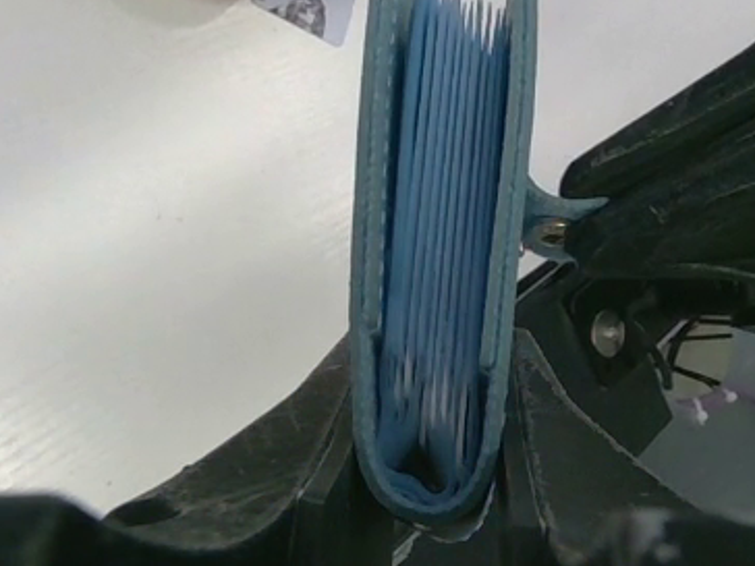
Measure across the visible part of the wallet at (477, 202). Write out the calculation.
True size ≈ 6.6 cm
Edges: (452, 538), (492, 3)
Size in the image = √((492 - 452)² + (538 - 3)²) = 536 px
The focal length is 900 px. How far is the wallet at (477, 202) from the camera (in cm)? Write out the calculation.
Depth = focal length · true size / size in the image = 900 · 6.6 / 536 = 11.1 cm
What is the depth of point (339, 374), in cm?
11.5
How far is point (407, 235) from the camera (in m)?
0.104
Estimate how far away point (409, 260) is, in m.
0.104
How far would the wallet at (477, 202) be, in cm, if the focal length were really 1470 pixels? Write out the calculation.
Depth = focal length · true size / size in the image = 1470 · 6.6 / 536 = 18.1 cm
